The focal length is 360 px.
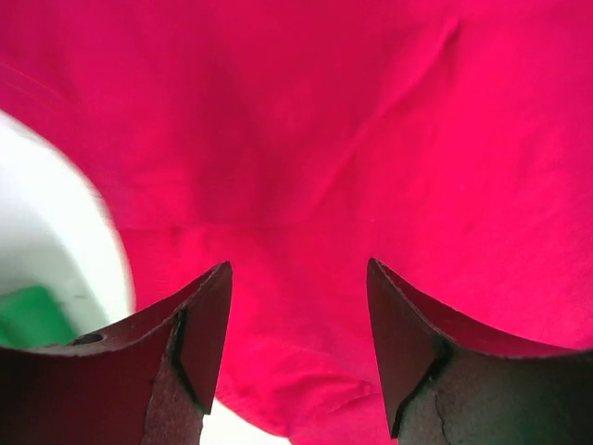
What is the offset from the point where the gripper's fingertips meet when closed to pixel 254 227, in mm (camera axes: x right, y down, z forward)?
(-25, -17, 58)

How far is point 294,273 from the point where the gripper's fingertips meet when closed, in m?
0.07

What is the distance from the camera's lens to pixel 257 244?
211mm

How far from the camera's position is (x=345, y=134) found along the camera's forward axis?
192mm

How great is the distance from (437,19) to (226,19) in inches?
3.98

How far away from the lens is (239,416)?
10.38 inches

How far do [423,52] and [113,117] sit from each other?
0.510ft

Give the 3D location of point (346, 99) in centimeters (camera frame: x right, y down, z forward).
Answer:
(2.3, -6.4, 18.5)

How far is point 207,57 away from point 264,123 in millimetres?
41

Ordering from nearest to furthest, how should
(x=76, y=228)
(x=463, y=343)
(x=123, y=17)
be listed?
(x=463, y=343), (x=123, y=17), (x=76, y=228)

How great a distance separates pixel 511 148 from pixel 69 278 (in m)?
0.27

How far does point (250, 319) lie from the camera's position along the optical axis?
23.0 centimetres

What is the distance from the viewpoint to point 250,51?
0.549ft

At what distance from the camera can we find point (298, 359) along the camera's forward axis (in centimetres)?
24.8

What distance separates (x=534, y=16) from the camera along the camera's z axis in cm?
17.9

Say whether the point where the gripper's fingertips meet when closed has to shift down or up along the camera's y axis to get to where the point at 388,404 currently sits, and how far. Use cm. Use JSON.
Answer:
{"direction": "down", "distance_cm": 3.8}

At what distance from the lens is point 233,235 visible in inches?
8.15

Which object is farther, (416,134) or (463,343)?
(416,134)

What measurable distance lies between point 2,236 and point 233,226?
0.422 feet

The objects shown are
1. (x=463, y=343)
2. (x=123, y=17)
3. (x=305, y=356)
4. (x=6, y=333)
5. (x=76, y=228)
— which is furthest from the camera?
(x=305, y=356)

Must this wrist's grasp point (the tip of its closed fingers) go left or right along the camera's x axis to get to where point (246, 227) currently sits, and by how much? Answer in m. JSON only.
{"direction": "left", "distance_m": 0.030}

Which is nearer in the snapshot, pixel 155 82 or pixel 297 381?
pixel 155 82

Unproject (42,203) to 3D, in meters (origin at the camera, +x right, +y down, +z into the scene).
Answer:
(-0.141, -0.011, 0.196)

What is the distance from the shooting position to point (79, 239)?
0.674ft

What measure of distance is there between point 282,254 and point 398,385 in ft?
0.41

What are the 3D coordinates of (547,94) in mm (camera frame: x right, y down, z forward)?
(134, -71, 195)
